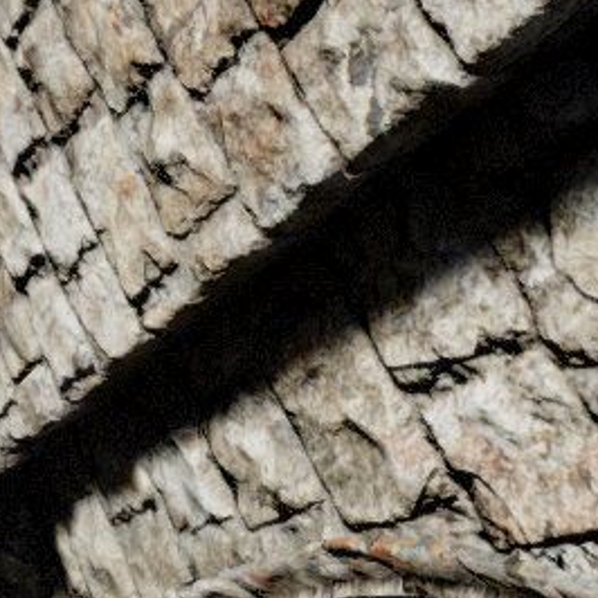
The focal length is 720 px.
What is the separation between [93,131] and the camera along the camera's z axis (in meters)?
2.13

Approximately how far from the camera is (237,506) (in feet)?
9.03

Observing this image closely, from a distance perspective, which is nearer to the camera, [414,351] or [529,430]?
[529,430]

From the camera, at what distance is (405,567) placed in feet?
7.60

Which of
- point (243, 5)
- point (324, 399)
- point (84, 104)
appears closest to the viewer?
point (243, 5)

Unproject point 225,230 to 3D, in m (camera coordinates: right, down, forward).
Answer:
(-0.20, -0.19, 1.87)

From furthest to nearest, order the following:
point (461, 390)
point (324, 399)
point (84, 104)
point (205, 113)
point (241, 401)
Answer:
point (241, 401)
point (324, 399)
point (84, 104)
point (461, 390)
point (205, 113)

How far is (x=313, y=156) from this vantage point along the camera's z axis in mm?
1607

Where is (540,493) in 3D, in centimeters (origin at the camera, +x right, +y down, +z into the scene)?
(57, 45, 192)

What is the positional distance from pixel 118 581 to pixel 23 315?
4.72 feet

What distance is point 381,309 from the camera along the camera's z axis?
6.76 feet

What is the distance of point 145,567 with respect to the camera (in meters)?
3.31

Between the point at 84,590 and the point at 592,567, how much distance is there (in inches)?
106

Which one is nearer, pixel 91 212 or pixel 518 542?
pixel 518 542

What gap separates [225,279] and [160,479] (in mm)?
1365

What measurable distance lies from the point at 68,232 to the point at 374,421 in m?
1.15

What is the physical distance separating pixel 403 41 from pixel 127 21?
898mm

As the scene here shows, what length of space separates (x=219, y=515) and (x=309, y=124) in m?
1.75

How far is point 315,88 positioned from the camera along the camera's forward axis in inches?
60.9

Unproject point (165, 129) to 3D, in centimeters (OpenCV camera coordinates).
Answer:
(-37, -47, 191)

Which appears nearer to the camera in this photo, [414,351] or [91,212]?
[414,351]

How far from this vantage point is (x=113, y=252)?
87.9 inches

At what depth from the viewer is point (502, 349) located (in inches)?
73.2
